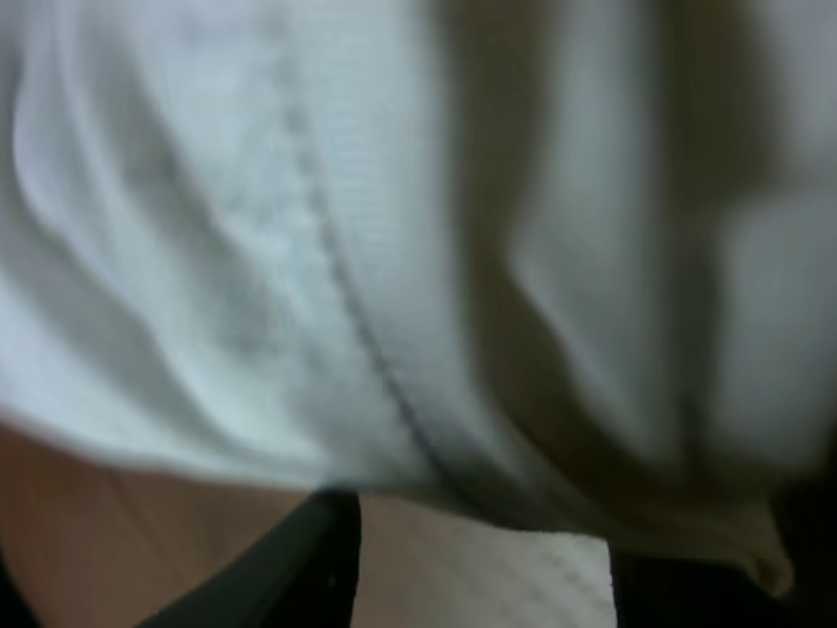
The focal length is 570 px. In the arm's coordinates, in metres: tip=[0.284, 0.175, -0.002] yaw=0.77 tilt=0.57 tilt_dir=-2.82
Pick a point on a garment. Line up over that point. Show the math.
Garment: at (490, 259)
Going straight down, the gripper lands at: (512, 496)
Offset right in the picture ≈ -0.006 m
Offset up in the picture ≈ 0.042 m
Picture right, in the arm's axes = (cos(yaw), sin(yaw)) = (cos(0.77), sin(0.77)) = (0.718, 0.696)
Picture up, in the arm's axes = (-sin(yaw), cos(yaw)) = (-0.696, 0.718)
Move = offset right × picture right + offset up × picture up = -0.006 × (0.718, 0.696) + 0.042 × (-0.696, 0.718) = (-0.034, 0.026) m
New position = tip + move = (0.284, 0.175) + (-0.034, 0.026) = (0.250, 0.201) m
Distance to move = √((-0.034)² + 0.026²) = 0.043 m
Lined up already (within 0.02 m)? 0.043 ≥ 0.02, so no
